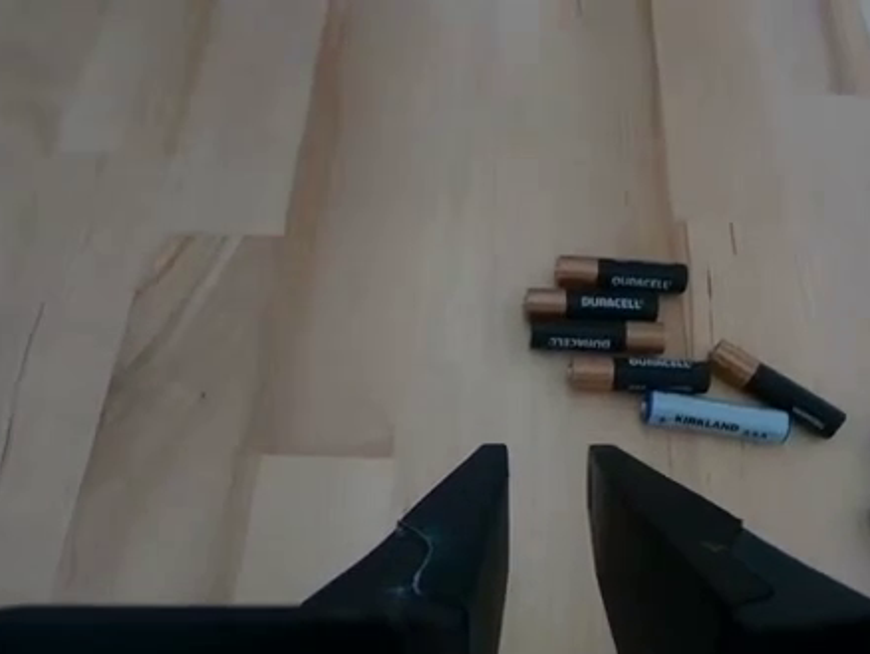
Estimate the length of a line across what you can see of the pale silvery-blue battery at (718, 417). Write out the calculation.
Real size ≈ 4.3 cm
Edges: (642, 406), (789, 429)
Size in the image = √((789 - 642)² + (429 - 406)²) = 149 px
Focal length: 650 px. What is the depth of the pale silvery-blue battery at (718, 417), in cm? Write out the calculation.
Depth = focal length × real size / size in the image = 650 × 4.3 / 149 = 18.8 cm
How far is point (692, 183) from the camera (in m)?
0.239
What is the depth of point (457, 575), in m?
0.064
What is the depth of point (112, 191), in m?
0.234
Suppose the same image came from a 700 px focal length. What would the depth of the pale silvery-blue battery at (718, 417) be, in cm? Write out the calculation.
Depth = focal length × real size / size in the image = 700 × 4.3 / 149 = 20.2 cm
